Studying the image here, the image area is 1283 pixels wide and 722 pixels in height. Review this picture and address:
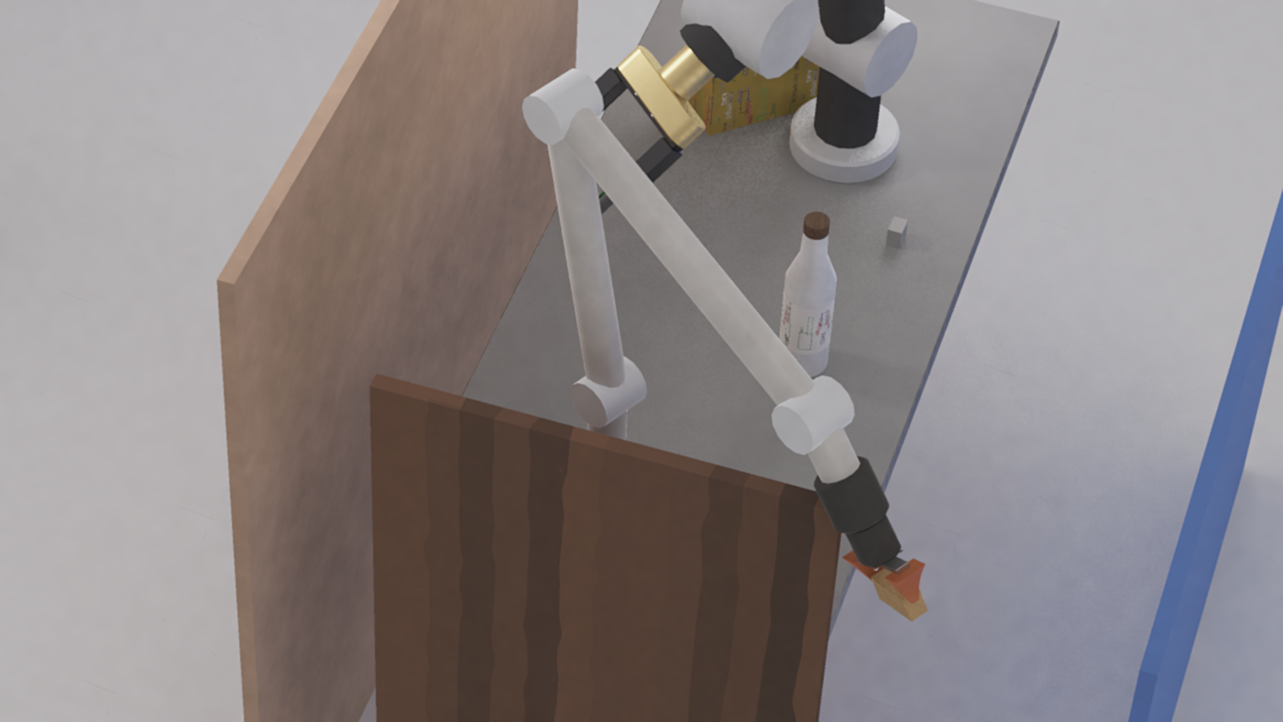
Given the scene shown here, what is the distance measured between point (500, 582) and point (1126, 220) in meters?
1.87

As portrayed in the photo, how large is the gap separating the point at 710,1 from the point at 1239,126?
2.00 meters

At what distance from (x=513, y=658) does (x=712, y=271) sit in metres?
0.63

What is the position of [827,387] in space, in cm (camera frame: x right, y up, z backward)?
(19.2, -2.7, -372.2)

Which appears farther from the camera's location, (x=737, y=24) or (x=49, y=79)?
(x=49, y=79)

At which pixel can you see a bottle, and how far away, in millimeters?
[809, 298], 4210 millimeters

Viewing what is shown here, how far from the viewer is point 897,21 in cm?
440.5

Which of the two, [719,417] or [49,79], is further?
[49,79]

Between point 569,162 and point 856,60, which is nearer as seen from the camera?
point 569,162

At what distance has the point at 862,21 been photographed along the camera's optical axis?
437.1cm

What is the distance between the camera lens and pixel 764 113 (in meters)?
4.61

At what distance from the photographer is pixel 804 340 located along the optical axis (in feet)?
13.98

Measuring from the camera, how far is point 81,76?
5.75m

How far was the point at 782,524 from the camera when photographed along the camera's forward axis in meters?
3.84

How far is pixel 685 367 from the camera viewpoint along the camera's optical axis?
4.31m

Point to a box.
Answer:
[896,597]

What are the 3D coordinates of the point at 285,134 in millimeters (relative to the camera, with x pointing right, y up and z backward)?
(-559, 356, -5677)

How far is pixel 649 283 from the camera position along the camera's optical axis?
440.6 cm

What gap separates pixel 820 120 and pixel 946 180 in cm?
17.8
